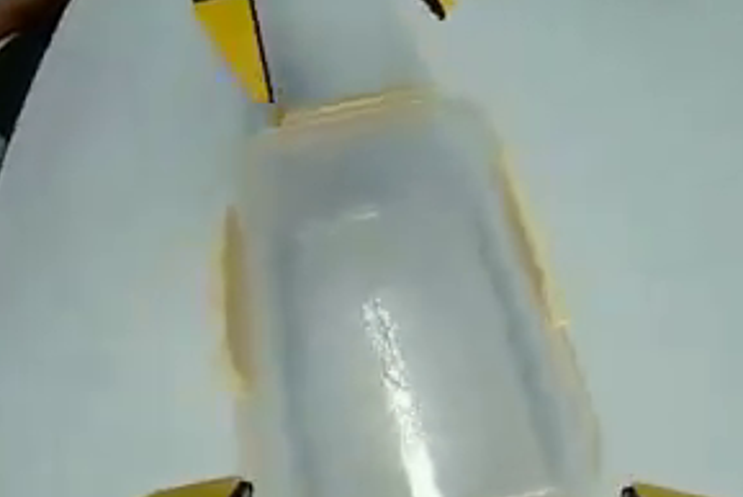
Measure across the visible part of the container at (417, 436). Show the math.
Real size ≈ 15.5 cm
Edge pixels: (237, 374), (556, 307)
Apparent size = √((556 − 237)² + (374 − 307)²) = 326 px
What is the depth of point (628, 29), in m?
0.372
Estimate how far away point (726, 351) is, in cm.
23.1
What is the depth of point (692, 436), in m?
0.210
